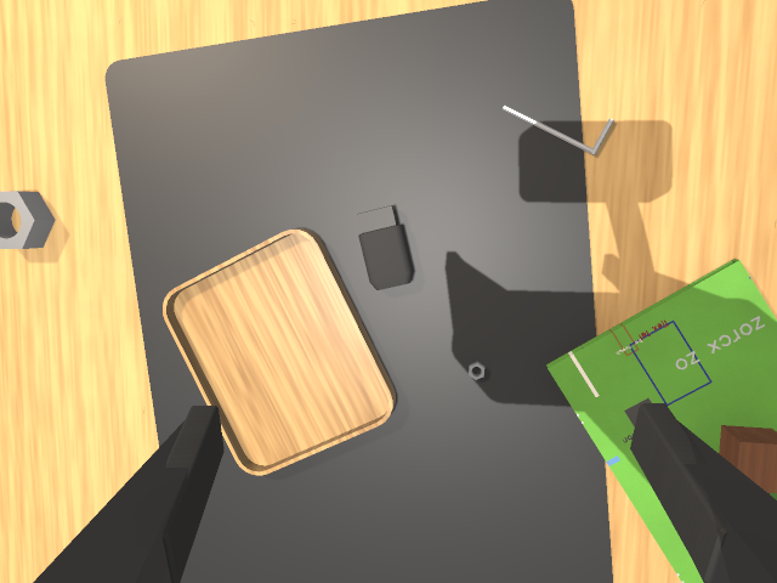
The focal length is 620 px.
the hex key horizontal side vs hand: Right.
fingertip plane to the hex key: 272 mm.
the nut near (476,375) from gripper fingertips: 277 mm.
sideways offset of the tray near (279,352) from fingertips: 75 mm to the left.
the nut near (32,220) left-right offset from the gripper axis: 239 mm to the left.
the cube in-plane fingertip correction: 194 mm to the right, 150 mm down.
end effector to the cube axial: 167 mm.
the plug left/right from fingers: 6 mm to the left.
